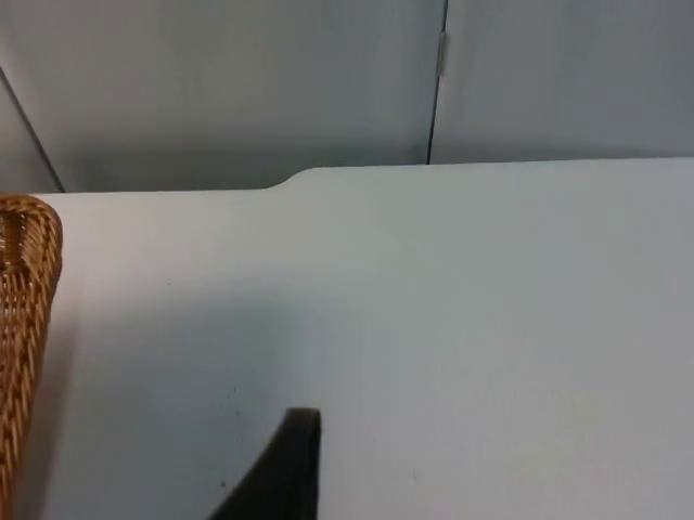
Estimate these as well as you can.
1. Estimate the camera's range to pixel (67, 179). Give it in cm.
Around 70.5 centimetres
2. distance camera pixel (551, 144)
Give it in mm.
Around 682 millimetres
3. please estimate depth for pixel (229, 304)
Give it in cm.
Around 55.6 centimetres
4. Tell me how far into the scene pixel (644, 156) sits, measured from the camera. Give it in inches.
Around 27.4 inches
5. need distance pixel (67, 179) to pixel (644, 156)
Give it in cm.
Around 60.6 centimetres
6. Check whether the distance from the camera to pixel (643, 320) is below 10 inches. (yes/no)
No
